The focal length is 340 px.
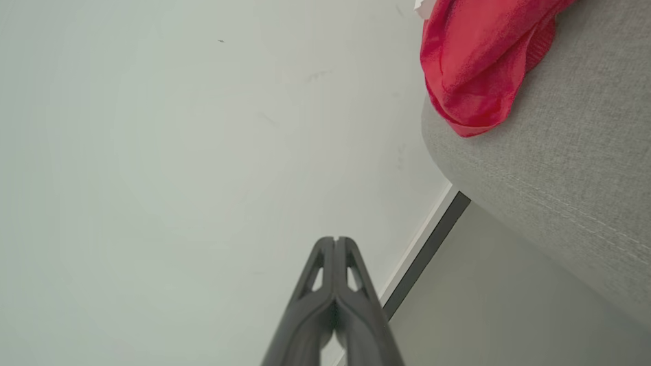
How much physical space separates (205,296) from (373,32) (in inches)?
25.33

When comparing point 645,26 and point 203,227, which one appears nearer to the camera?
point 645,26

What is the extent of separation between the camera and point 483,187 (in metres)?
0.30

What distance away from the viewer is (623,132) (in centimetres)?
16.5

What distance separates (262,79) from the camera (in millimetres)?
621

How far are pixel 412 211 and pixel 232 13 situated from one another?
0.51 m

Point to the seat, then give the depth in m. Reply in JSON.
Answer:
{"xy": [642, 158], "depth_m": 0.154}

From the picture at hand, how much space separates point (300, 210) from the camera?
27.82 inches

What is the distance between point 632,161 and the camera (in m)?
0.16

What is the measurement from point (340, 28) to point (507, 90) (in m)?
0.44

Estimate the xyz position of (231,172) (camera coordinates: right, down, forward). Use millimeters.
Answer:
(-182, -20, 664)

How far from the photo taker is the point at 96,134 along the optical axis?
0.61 m

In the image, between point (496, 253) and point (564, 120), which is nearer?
point (564, 120)

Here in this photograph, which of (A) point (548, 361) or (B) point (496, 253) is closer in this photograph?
(A) point (548, 361)

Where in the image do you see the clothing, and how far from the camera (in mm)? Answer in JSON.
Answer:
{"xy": [485, 48], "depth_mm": 225}

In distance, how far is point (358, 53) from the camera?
0.63m

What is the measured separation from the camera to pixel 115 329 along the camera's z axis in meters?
0.74

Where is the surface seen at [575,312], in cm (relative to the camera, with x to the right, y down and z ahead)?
(37.3, 19.1, 45.4)

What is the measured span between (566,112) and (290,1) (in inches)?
19.95
